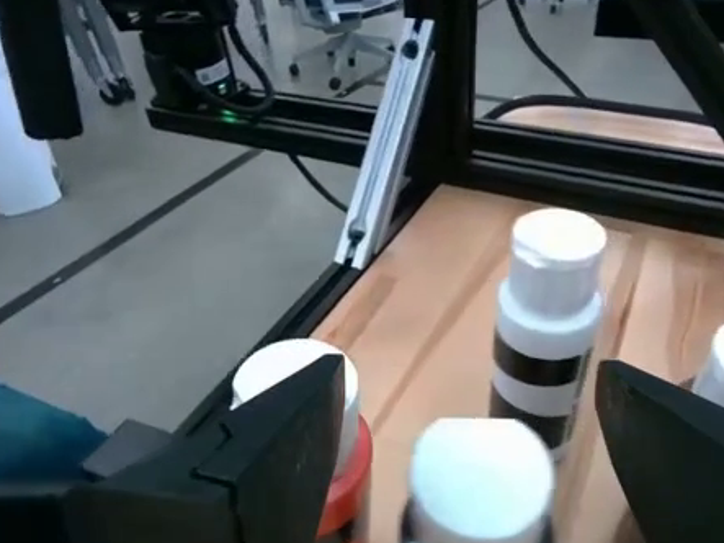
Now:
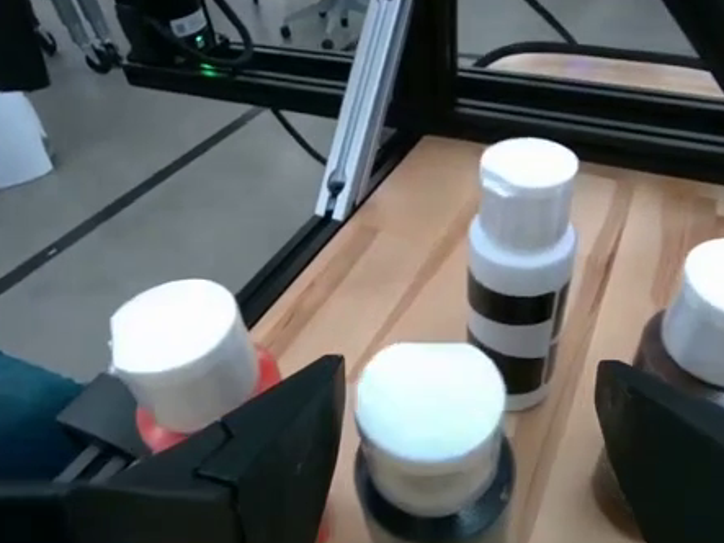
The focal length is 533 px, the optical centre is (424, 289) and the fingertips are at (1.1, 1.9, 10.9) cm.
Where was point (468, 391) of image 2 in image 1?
[519, 467]
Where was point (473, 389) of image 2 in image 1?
[524, 465]
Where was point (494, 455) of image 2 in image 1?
[539, 535]
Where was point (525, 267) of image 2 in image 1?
[553, 332]
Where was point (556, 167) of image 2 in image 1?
[585, 241]
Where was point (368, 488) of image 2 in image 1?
out of view
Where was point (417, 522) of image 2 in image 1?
out of view
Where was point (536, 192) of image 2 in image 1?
[567, 264]
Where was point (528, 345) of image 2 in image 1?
[552, 405]
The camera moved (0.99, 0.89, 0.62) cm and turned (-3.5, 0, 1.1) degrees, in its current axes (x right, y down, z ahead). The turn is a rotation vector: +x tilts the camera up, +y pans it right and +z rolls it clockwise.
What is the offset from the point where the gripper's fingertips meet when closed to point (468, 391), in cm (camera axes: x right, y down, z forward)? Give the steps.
Same point in image 1: (519, 467)
Lens distortion: small
With the camera's turn undone = (519, 467) rotated by (3.5, 0, -1.1) degrees = (520, 430)
Shift in x = 520 − 468 = 52 px
Pixels from centre = 520 − 424 = 96 px
Depth = (focal length × move right − pixels from centre × move ahead) / shift = (533 × 0.99 − 96 × 0.62) / 52 = (527.67 − 59.52) / 52 = 468.15 / 52 = 9.0 cm
Right of the camera = (x − centre x) × depth / focal length = (468 − 424) × 9.0 / 533 = 0.7 cm
Down from the camera = (y − centre y) × depth / focal length = (391 − 289) × 9.0 / 533 = 1.7 cm
Offset = (right, down, depth) − fingertips = (0.7, 1.7, 9.0) − (1.1, 1.9, 10.9) = (-0.4, -0.2, -1.9) cm
Between the fingers? yes
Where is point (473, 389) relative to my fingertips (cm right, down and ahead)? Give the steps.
Same point in image 1: (524, 465)
Lens distortion: small
With the camera's turn undone = (524, 465) rotated by (3.5, 0, -1.1) degrees = (525, 428)
Shift in x = 525 − 473 = 52 px
Pixels from centre = 525 − 424 = 101 px
Depth = (focal length × move right − pixels from centre × move ahead) / shift = (533 × 0.99 − 101 × 0.62) / 52 = (527.67 − 62.62) / 52 = 465.05 / 52 = 8.9 cm
Right of the camera = (x − centre x) × depth / focal length = (473 − 424) × 8.9 / 533 = 0.8 cm
Down from the camera = (y − centre y) × depth / focal length = (389 − 289) × 8.9 / 533 = 1.7 cm
Offset = (right, down, depth) − fingertips = (0.8, 1.7, 8.9) − (1.1, 1.9, 10.9) = (-0.3, -0.2, -2.0) cm
Between the fingers? yes
